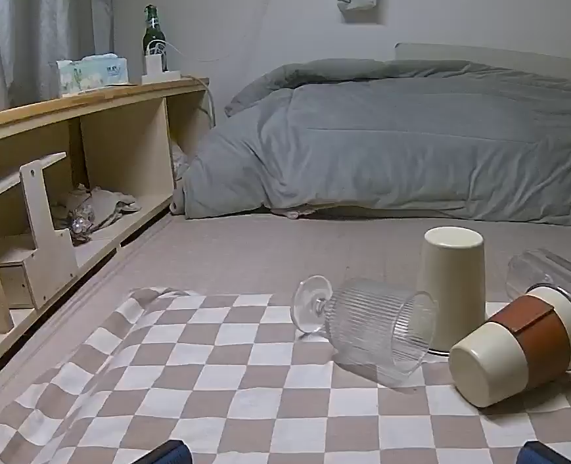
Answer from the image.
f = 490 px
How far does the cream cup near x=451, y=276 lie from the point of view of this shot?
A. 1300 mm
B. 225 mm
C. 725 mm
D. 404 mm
D.
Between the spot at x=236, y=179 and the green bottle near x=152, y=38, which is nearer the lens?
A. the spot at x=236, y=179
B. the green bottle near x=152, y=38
A.
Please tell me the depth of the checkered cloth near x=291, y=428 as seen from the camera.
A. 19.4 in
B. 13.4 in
B.
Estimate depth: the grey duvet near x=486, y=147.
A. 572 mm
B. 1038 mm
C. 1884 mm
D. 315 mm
B.
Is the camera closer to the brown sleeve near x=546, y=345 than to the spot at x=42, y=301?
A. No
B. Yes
B.
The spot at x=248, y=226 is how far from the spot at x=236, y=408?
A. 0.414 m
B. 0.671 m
B.
